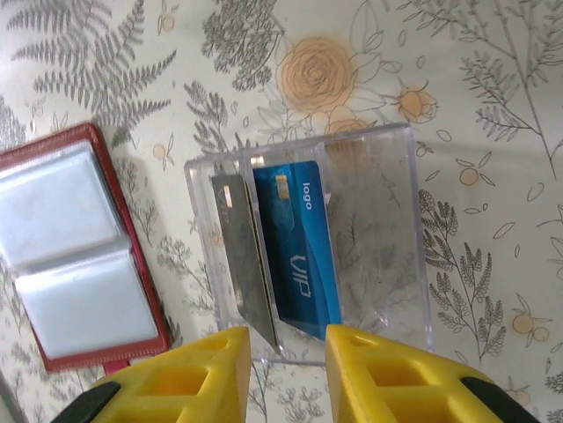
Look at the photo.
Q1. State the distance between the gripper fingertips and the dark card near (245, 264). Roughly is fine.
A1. Looks like 8 cm.

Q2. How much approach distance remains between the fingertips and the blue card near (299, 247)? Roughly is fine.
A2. 6 cm along the approach axis.

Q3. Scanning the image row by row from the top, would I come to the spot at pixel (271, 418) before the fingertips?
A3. No.

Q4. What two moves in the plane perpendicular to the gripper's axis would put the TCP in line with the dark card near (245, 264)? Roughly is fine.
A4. Go 2 cm to the left and 2 cm down.

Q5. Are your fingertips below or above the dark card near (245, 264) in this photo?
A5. In the photo, the fingertips are below the dark card near (245, 264).

